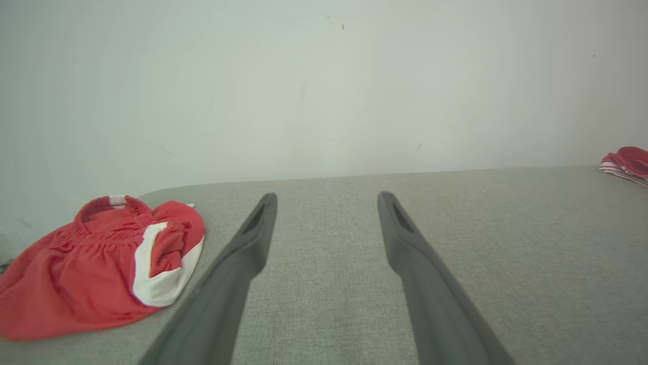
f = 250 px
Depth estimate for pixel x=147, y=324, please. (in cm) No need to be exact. About 20 centimetres.
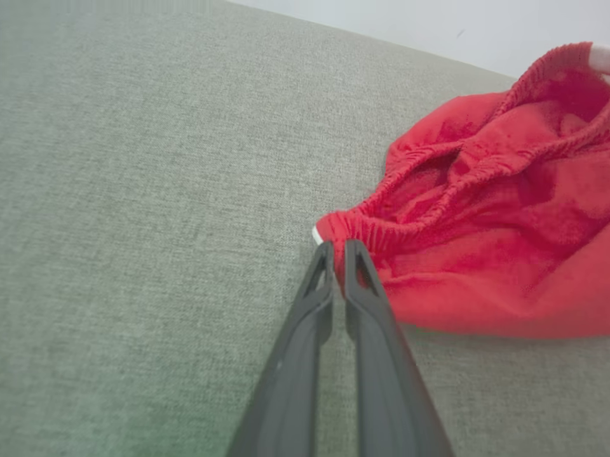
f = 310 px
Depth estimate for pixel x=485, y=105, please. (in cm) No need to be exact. About 18 centimetres.
